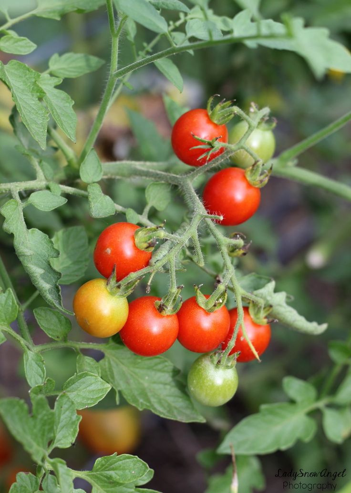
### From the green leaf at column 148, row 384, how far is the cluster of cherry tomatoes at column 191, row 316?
1.8 inches

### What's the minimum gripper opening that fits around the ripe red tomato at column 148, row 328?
1.1 inches

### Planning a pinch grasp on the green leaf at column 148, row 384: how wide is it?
1.1 inches

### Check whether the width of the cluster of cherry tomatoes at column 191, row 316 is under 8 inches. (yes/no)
yes

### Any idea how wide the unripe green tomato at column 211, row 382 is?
1.0 inches

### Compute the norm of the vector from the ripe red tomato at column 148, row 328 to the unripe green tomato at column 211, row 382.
1.6 inches

